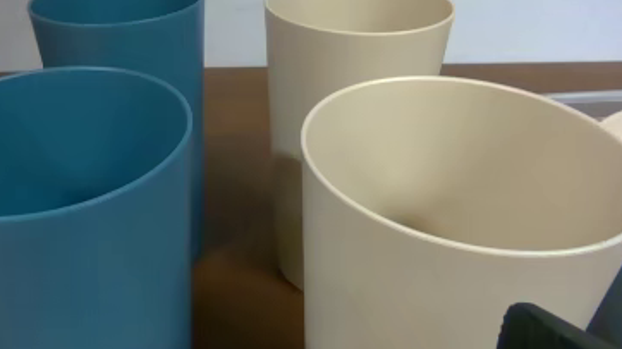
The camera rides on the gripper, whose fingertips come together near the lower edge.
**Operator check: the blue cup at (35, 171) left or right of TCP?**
Left, that's it.

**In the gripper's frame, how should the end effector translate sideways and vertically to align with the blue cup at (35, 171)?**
Shift 75 millimeters left and 30 millimeters down.

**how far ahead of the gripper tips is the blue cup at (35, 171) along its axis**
About 111 millimeters, forward only.

